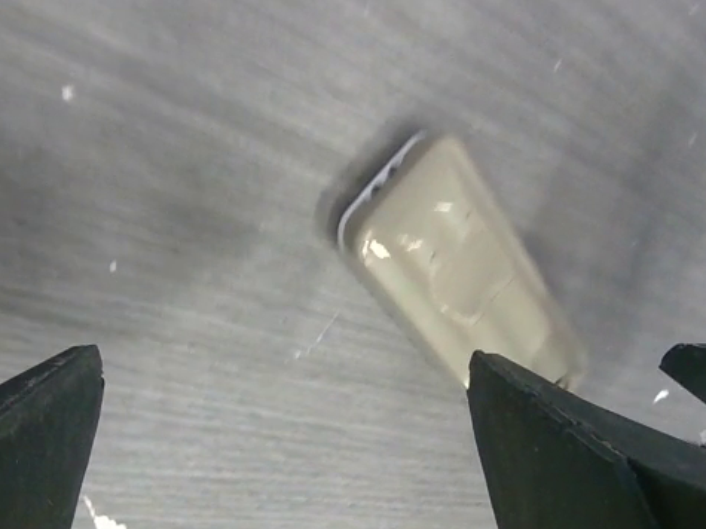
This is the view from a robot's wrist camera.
### Need the camera-distance difference: point (x=519, y=40) minus point (x=147, y=366). Use millimeters. Reply in plain English.
46 millimeters behind.

### Need the camera-distance difference: point (x=225, y=95) minus point (x=0, y=480). Use millimeters. Reply in plain English.
81 millimeters behind.

### What's the distance from my viewpoint to point (x=283, y=263) in millimeters? Reply in plain English.
Roughly 197 millimeters.

### Please verify whether the lens is less than 130 millimeters from point (x=430, y=27). Return a boolean.
false

